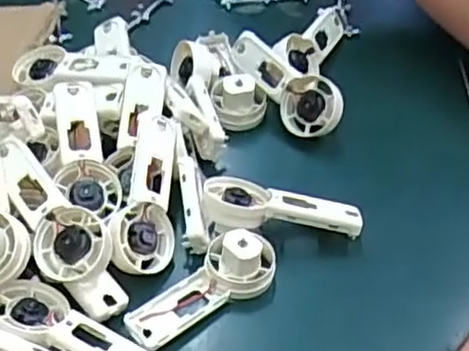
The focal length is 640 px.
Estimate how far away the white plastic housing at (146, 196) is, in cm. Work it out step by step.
Opposite edges: (144, 114), (140, 276)
Real size: about 9.4 cm
Size in pixels = sqrt((144 - 140)^2 + (276 - 114)^2) = 162 px
Distance from the camera = focal length * real size / size in pixels = 640 * 9.4 / 162 = 37.1 cm
